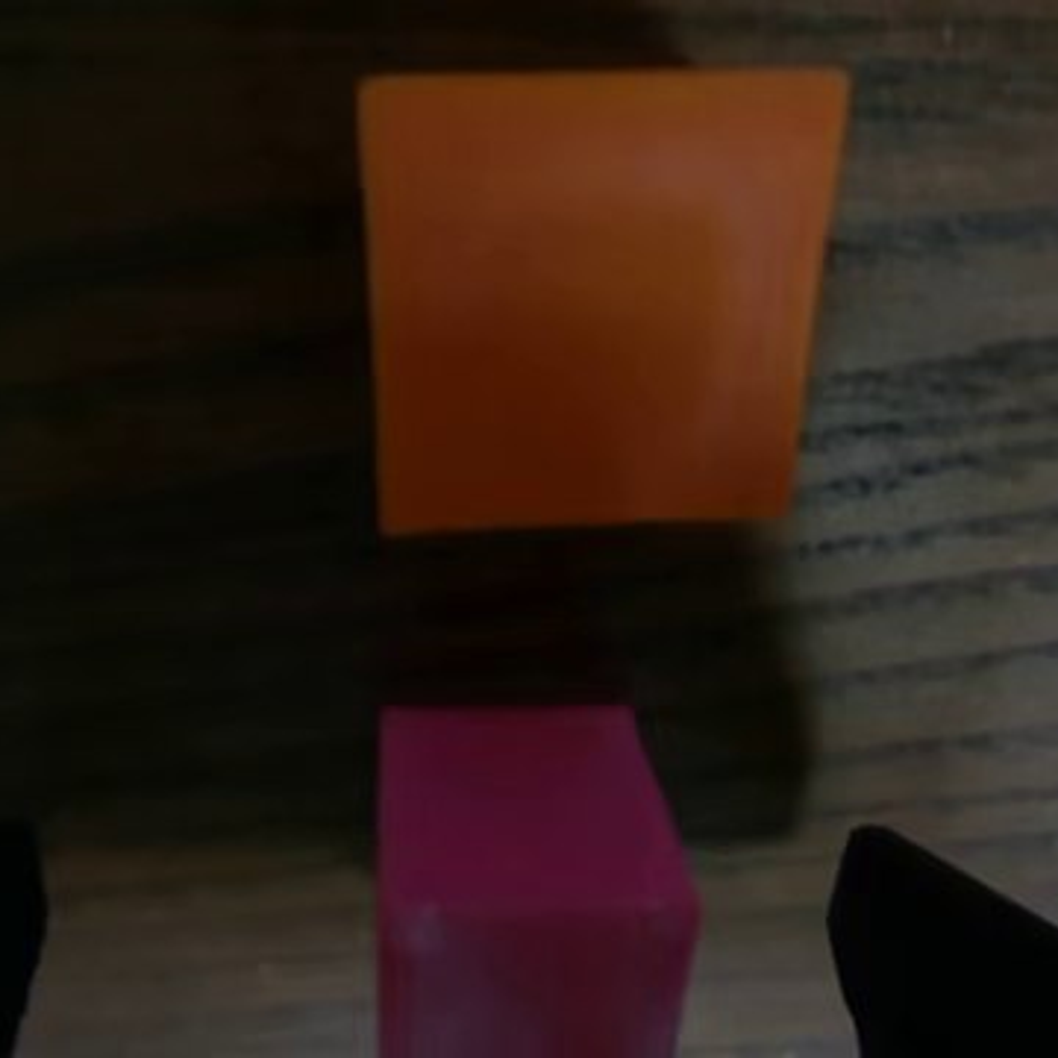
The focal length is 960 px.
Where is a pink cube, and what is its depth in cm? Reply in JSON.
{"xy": [542, 909], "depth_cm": 7.1}
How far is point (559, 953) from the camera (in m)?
0.073
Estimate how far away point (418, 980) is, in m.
0.073
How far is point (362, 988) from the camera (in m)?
0.112
